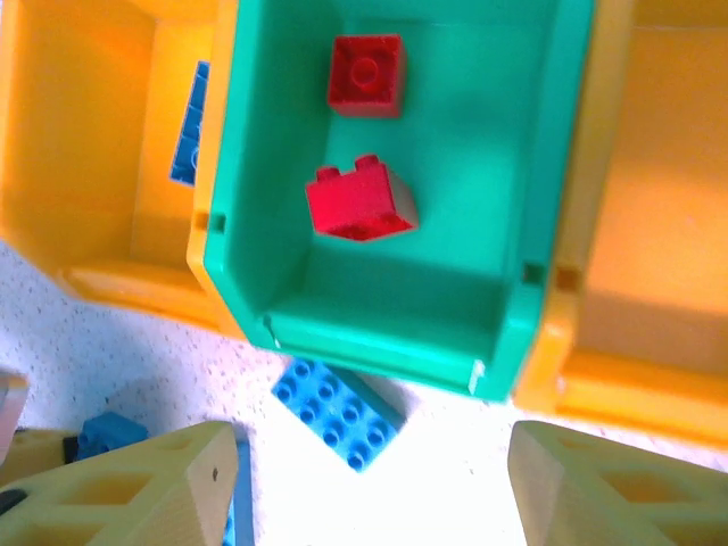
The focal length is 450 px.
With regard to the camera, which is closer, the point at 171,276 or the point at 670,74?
the point at 670,74

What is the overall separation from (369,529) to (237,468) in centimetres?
17.4

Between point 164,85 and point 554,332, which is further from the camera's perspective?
point 164,85

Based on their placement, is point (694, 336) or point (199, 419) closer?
point (694, 336)

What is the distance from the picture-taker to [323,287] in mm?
234

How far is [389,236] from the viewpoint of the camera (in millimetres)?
224

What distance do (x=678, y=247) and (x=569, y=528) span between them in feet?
0.550

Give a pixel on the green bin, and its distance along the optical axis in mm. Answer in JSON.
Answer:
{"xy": [512, 330], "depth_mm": 141}

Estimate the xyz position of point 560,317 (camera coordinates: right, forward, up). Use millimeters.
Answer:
(58, 132, -12)

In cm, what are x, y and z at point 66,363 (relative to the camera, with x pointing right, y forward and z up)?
(-20.1, 29.6, -5.8)

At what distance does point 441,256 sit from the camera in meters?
0.218

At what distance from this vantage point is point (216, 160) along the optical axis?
6.53 inches

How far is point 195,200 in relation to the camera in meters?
0.171

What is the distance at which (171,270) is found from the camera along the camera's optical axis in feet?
0.837

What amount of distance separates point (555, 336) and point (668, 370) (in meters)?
0.085

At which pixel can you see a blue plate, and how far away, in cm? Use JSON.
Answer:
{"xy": [339, 412], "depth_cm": 21.5}

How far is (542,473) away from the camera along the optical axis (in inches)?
3.06

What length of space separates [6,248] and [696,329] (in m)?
0.413

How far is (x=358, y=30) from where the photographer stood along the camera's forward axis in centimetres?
22.3
